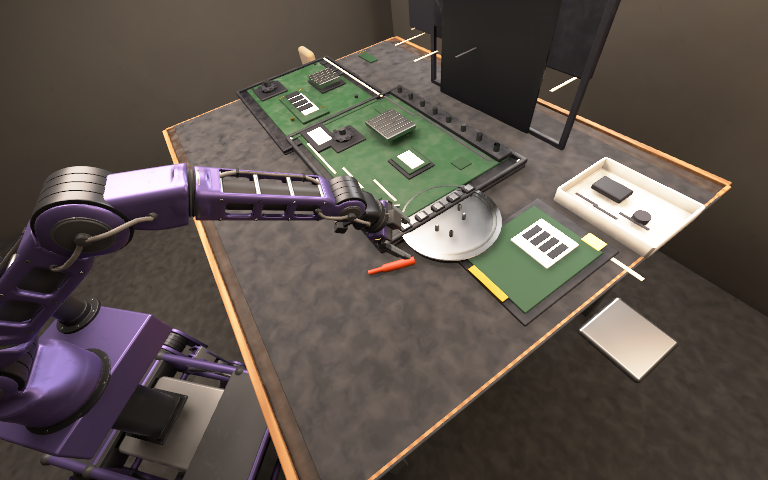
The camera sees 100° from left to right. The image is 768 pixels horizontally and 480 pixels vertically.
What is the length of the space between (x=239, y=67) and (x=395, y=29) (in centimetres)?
124.3

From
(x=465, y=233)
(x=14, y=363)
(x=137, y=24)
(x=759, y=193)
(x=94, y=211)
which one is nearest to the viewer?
(x=94, y=211)

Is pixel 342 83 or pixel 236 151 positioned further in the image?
pixel 342 83

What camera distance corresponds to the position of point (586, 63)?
0.892 m

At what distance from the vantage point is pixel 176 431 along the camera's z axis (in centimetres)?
89.6

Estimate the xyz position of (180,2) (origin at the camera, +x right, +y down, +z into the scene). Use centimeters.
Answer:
(-130.9, -152.8, 207.2)

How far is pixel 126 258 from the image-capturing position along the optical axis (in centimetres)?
206.7

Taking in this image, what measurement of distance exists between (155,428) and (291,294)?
0.483m

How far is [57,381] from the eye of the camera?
565mm

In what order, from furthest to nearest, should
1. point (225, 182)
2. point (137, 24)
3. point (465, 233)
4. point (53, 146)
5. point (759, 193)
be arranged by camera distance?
point (53, 146), point (137, 24), point (759, 193), point (465, 233), point (225, 182)

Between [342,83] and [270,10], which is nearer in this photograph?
[342,83]

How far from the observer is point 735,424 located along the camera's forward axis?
1.159 metres

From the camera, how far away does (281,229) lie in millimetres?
1035

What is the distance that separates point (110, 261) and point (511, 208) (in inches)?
95.18

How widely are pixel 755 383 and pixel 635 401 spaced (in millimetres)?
453

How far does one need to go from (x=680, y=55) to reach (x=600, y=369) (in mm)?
1233

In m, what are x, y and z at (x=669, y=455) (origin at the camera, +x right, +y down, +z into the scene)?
(1.000, 0.755, 1.129)

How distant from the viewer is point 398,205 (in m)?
0.982

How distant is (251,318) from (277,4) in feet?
8.164

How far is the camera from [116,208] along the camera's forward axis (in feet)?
1.288

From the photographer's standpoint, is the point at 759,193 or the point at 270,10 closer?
the point at 759,193

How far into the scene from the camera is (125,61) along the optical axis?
210.1cm

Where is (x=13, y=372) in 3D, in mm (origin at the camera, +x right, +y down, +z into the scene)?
(-573, 205, 498)
